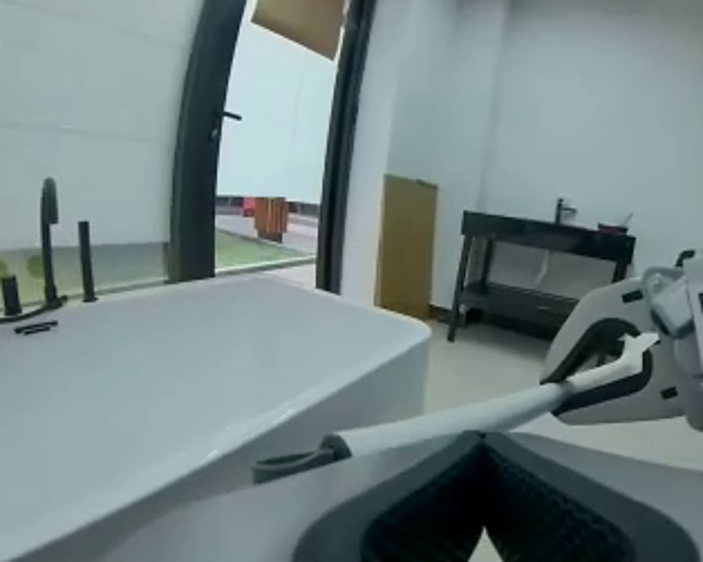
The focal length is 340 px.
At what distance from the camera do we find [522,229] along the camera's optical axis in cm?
169.5

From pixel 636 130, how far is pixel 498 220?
114.1 centimetres

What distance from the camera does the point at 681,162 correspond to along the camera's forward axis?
52.47 inches

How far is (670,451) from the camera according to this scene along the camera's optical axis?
2.955ft

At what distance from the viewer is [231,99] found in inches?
59.55

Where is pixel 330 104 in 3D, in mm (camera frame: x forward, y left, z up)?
(1924, 172, 1034)

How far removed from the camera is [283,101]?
67.25 inches

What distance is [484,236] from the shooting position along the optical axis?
186.3 centimetres

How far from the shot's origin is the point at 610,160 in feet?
5.421

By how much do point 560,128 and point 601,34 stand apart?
762mm

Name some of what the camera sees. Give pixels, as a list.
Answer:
- bathtub (86,388)
- rod (444,419)

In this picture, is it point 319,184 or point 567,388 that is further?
point 319,184

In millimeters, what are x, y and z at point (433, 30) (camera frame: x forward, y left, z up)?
(1863, -424, 1648)

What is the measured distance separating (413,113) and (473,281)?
124.6cm

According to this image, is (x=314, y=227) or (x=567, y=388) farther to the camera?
(x=314, y=227)

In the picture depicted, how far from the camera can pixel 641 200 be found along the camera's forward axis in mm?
1555

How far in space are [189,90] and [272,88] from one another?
17.03 inches
